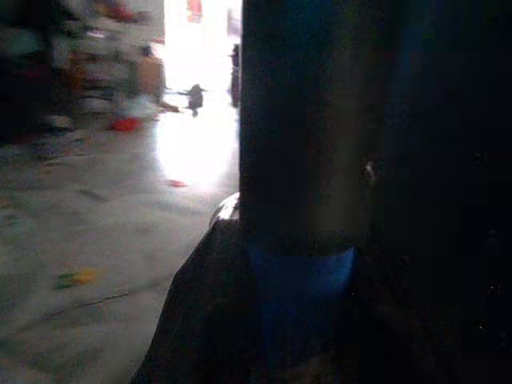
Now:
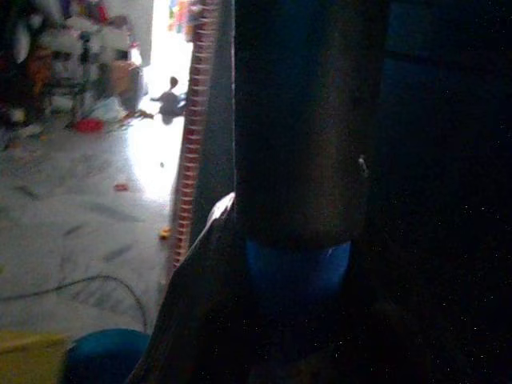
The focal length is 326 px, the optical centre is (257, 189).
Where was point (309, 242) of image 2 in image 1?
on the gripper
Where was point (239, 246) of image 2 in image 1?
on the gripper
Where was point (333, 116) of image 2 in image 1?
on the gripper
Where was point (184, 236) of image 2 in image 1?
hidden
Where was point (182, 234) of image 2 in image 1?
hidden
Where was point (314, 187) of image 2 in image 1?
on the gripper
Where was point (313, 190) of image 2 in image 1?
on the gripper
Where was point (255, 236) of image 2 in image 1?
on the gripper
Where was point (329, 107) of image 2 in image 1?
on the gripper
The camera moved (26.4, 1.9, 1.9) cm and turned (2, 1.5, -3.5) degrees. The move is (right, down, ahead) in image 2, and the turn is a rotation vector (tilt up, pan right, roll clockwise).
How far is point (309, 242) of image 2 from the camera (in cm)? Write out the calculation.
Same point in image 1: it moves with the camera, so can't triangulate
Depth ≈ 5.8 cm
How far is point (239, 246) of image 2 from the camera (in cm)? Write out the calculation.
Same point in image 1: it moves with the camera, so can't triangulate
Depth ≈ 6.8 cm
